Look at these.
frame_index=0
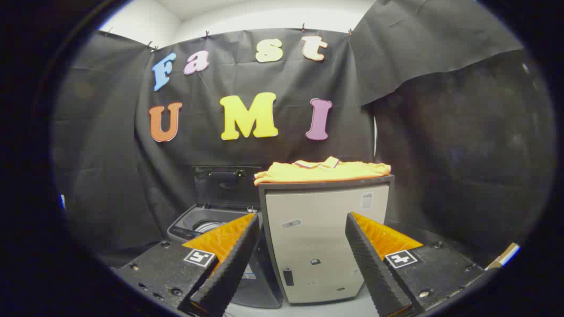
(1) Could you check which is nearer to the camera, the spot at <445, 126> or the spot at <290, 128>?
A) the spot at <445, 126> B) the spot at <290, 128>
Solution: A) the spot at <445, 126>
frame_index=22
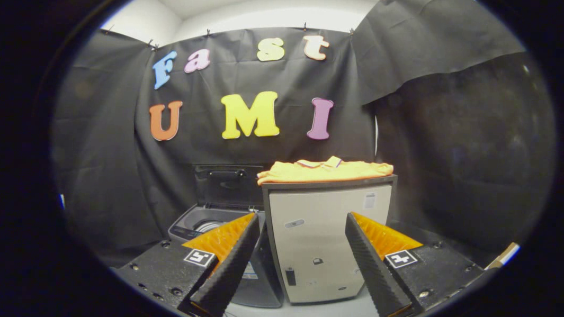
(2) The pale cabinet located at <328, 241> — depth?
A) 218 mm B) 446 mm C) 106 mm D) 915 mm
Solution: B) 446 mm
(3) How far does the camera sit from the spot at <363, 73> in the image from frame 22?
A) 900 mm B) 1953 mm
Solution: A) 900 mm
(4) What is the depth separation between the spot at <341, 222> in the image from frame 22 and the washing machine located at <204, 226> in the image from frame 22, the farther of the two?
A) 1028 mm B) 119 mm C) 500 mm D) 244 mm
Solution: D) 244 mm
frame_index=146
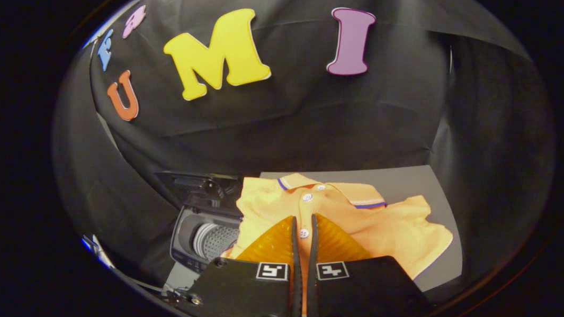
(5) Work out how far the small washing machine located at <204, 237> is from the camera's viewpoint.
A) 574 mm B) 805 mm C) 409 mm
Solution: A) 574 mm
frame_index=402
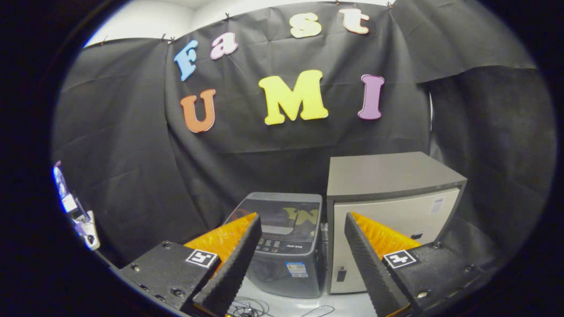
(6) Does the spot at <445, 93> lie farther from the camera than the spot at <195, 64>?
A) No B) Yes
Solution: A) No
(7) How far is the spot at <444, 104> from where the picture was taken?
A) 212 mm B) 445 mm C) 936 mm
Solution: B) 445 mm
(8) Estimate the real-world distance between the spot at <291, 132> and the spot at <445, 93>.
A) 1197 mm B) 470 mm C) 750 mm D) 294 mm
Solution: C) 750 mm
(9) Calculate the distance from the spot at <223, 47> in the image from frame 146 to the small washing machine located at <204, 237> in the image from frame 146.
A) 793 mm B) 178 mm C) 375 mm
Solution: A) 793 mm
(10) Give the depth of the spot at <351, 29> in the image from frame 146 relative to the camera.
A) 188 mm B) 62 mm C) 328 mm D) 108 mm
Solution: C) 328 mm
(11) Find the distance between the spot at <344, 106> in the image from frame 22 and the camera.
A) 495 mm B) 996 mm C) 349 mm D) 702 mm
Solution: B) 996 mm
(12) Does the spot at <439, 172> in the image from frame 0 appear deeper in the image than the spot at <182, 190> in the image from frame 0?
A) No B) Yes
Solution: A) No
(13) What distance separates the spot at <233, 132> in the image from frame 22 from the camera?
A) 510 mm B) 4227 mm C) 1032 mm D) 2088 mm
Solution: C) 1032 mm
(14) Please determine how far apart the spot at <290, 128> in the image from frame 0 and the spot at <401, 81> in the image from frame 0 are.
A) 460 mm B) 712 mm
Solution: B) 712 mm
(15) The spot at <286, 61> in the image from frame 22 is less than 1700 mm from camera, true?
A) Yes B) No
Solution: A) Yes
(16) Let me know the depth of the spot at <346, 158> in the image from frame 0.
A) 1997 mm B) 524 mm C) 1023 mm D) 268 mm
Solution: C) 1023 mm
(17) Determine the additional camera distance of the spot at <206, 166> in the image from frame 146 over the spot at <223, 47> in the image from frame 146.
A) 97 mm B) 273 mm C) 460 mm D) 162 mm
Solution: C) 460 mm
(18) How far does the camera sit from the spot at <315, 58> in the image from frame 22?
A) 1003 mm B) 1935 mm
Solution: A) 1003 mm
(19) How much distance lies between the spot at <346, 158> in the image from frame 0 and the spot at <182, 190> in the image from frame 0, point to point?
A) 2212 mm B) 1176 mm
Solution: B) 1176 mm
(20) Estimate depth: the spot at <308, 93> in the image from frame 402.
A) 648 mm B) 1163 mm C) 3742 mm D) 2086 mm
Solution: A) 648 mm
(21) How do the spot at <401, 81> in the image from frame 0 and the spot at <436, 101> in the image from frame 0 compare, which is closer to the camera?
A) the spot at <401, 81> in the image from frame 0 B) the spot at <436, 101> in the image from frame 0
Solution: B) the spot at <436, 101> in the image from frame 0
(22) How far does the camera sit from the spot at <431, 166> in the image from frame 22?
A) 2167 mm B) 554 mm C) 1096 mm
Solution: B) 554 mm
